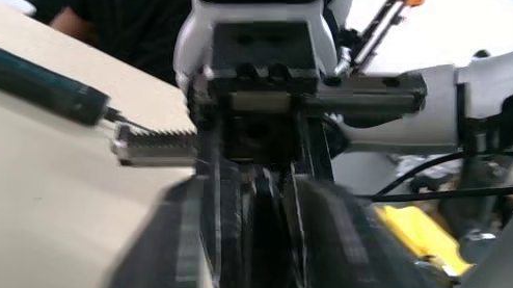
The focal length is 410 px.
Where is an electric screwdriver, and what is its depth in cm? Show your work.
Pixel: (24, 81)
Edges: (28, 101), (42, 68)
Size in the image = √((42 − 28)² + (101 − 68)²) = 36 px
Actual size ≈ 3.9 cm
Distance from the camera = focal length × actual size / size in the image = 410 × 3.9 / 36 = 44.4 cm
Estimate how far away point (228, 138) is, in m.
0.131
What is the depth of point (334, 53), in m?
0.162
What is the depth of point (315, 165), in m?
0.121
